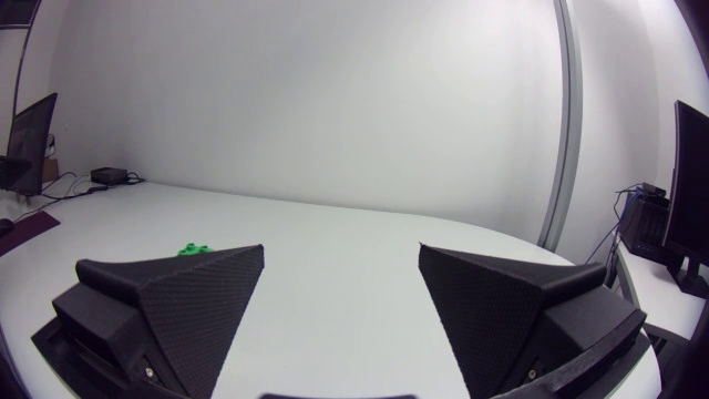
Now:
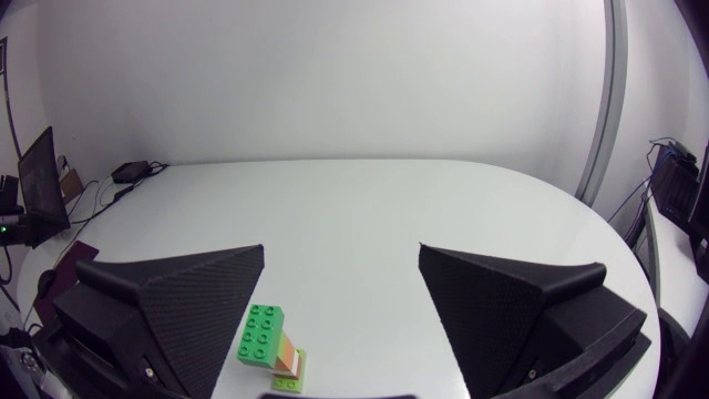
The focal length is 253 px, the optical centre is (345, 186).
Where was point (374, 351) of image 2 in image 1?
[310, 349]
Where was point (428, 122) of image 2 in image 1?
[393, 174]
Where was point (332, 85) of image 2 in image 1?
[310, 130]
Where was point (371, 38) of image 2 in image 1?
[350, 91]
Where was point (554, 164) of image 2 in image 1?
[518, 220]
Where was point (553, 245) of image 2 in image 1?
hidden
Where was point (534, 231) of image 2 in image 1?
hidden
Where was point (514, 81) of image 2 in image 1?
[477, 138]
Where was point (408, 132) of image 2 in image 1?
[373, 182]
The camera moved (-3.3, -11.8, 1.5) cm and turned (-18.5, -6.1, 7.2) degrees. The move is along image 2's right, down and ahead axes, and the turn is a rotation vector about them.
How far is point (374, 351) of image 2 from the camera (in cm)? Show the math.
In image 1: (310, 349)
Lens distortion: too large to triangulate
Depth by eye: about 28.5 cm
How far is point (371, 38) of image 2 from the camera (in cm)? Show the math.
In image 1: (350, 91)
Lens distortion: too large to triangulate
Depth by eye: about 57.6 cm
